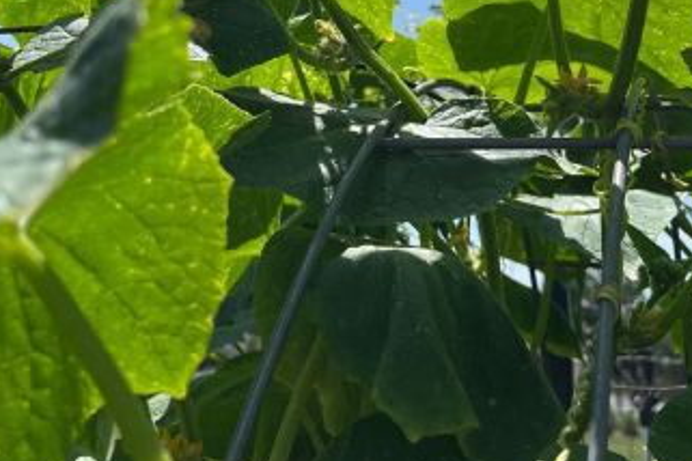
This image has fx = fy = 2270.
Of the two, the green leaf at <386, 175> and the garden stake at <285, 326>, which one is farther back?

the green leaf

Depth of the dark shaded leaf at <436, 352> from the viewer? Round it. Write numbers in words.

one hundred eleven centimetres

